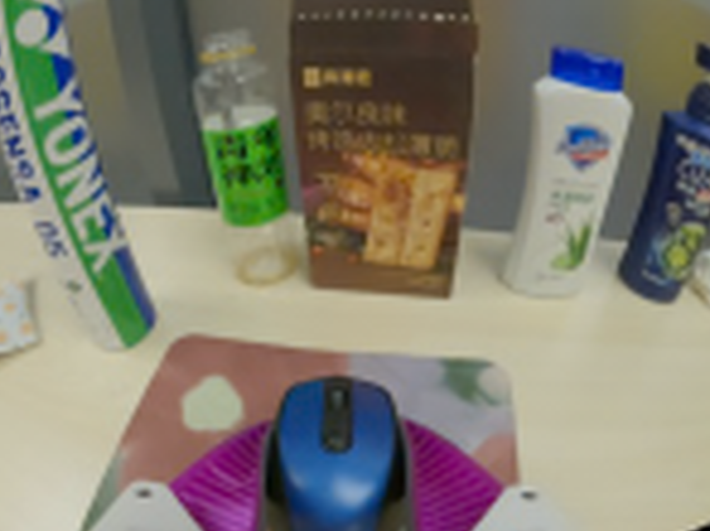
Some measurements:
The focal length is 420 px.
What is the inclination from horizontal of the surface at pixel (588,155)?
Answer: 89°
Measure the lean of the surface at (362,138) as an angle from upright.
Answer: 1°
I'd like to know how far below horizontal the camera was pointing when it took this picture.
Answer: 38°
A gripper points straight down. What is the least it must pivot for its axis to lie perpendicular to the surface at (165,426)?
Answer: 0°
